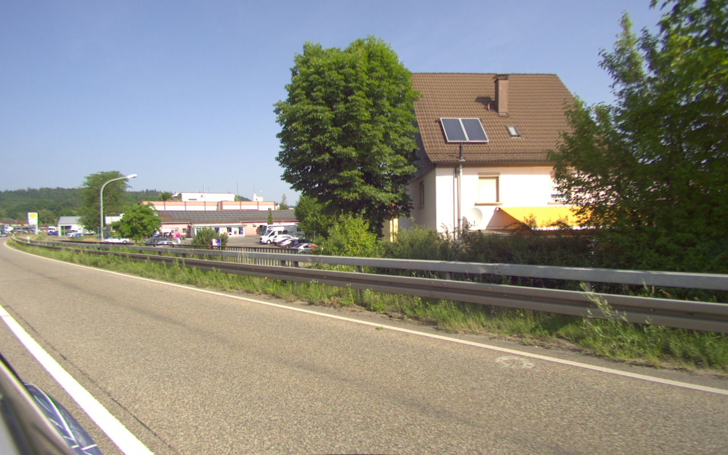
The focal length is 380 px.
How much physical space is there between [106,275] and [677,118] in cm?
1813

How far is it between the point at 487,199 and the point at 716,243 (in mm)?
12828

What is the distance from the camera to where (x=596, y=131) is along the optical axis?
587 centimetres

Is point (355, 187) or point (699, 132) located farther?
point (355, 187)

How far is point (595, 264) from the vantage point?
685 centimetres

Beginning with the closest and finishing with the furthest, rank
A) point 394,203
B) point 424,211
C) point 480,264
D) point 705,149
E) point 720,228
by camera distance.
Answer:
point 705,149 < point 720,228 < point 480,264 < point 394,203 < point 424,211

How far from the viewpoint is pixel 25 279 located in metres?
14.5

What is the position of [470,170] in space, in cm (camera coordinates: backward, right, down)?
(-1758, 520, -254)

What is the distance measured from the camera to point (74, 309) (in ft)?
27.3

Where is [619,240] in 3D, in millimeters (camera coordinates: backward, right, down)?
(-5973, 4124, 228)

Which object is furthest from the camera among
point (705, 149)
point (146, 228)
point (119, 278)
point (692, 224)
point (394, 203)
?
point (146, 228)

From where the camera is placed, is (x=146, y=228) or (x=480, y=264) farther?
(x=146, y=228)

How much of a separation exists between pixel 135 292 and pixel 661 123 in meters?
12.3

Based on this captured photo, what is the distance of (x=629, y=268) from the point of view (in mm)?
5807

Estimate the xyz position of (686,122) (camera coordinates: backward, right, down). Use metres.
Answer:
(-4.98, 4.32, -1.33)

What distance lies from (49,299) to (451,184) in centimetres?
1514

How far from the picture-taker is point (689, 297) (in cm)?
417

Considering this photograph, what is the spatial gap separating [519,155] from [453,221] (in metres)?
4.71

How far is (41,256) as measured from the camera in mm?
26459

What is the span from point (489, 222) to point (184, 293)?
43.9 ft

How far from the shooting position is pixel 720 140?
4.83 m

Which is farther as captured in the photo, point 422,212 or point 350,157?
point 422,212

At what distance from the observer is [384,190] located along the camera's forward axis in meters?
19.3
